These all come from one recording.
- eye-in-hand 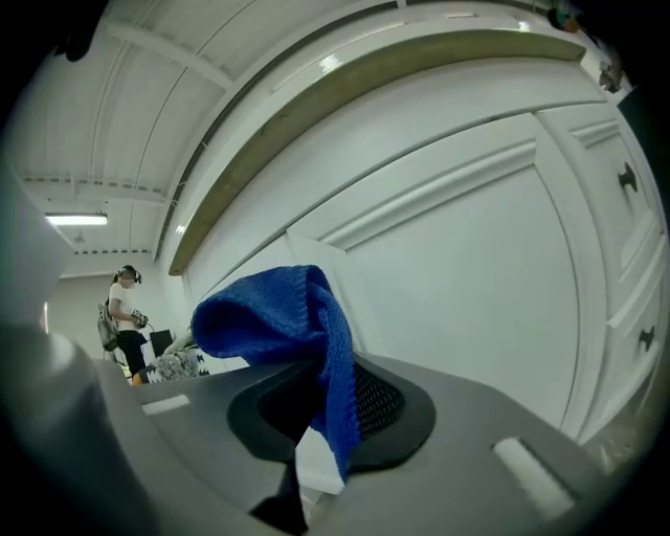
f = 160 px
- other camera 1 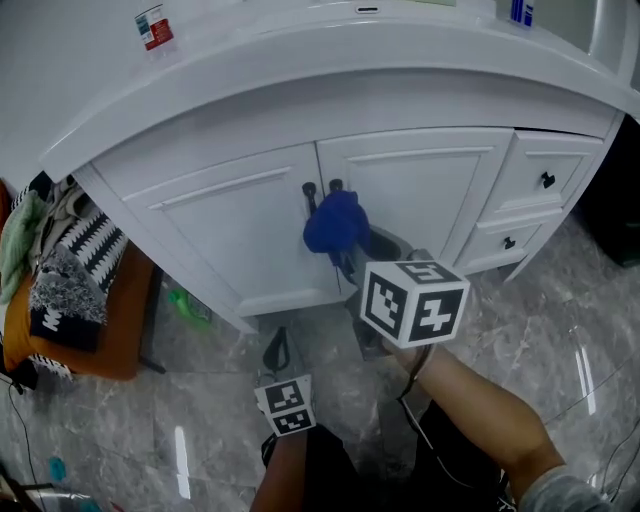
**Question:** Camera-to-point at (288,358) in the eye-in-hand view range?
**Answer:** Roughly 0.089 m

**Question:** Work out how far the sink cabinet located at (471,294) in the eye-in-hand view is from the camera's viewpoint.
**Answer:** Roughly 0.096 m

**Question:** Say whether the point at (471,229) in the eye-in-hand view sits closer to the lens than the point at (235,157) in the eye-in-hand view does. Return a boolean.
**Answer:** True

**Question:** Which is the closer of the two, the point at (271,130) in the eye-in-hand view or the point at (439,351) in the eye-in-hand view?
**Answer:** The point at (439,351) in the eye-in-hand view

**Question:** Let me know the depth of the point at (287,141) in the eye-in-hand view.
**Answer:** Roughly 0.146 m

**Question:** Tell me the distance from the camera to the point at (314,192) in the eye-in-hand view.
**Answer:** Roughly 0.141 m

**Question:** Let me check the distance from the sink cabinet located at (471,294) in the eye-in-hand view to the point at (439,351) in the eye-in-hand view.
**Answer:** Roughly 0.051 m

